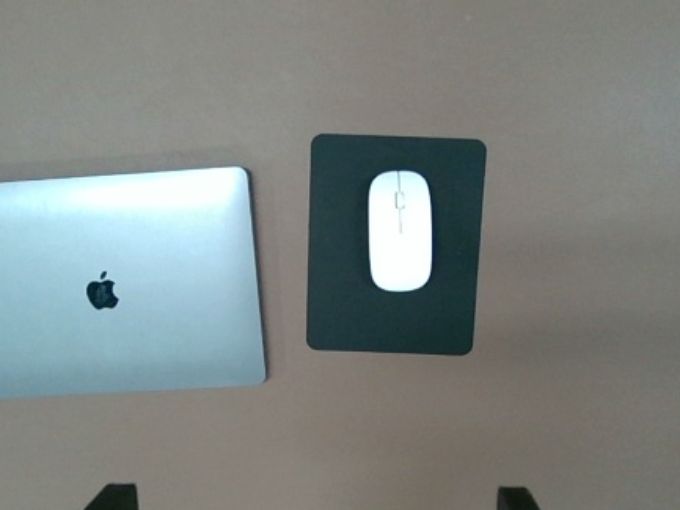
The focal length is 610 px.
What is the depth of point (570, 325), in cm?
60.1
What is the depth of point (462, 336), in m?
0.60
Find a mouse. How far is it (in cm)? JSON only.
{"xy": [401, 233], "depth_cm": 56.0}
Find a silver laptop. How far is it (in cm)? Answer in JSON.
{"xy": [93, 284], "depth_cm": 58.6}
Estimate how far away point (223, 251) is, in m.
0.58
